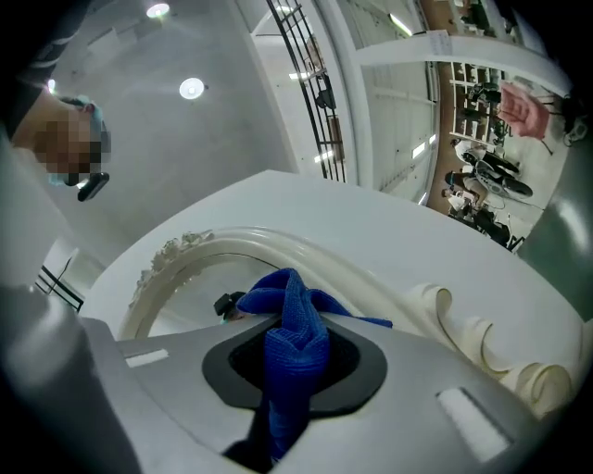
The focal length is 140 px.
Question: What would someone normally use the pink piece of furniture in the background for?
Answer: Sitting on

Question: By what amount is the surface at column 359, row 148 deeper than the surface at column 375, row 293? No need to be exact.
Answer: About 180 centimeters

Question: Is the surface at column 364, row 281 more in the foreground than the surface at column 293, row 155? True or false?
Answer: True

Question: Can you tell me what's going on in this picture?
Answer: A gripper holds a bunched blue cloth over a white table with an ornate cream-framed mirror on it, while a person stands nearby and bikes and a pink chair are visible in the background.

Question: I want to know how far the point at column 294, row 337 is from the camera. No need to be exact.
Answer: About 7 centimeters

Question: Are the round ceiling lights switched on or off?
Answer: The round ceiling lights are switched on.

